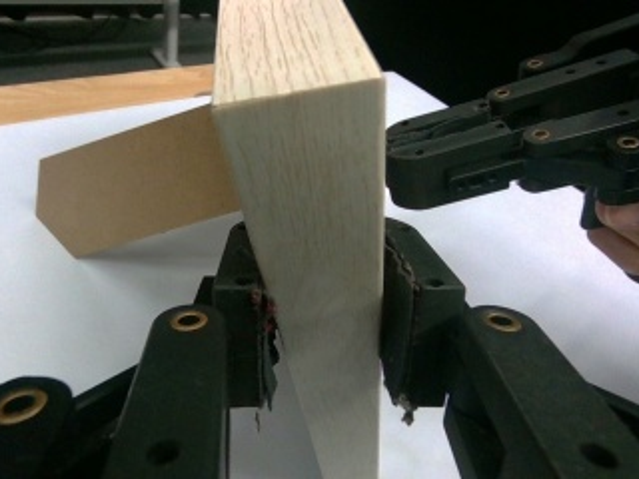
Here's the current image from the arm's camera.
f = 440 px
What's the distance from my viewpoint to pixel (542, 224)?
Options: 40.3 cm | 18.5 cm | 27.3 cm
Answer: 40.3 cm
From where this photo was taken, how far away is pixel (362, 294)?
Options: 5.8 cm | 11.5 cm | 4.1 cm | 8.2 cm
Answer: 8.2 cm
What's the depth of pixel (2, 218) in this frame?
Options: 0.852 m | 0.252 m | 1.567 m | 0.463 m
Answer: 0.252 m
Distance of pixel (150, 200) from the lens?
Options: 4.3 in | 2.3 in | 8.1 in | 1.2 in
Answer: 8.1 in
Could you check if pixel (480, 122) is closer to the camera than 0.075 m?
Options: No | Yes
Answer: No
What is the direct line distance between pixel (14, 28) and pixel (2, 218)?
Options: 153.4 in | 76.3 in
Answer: 76.3 in
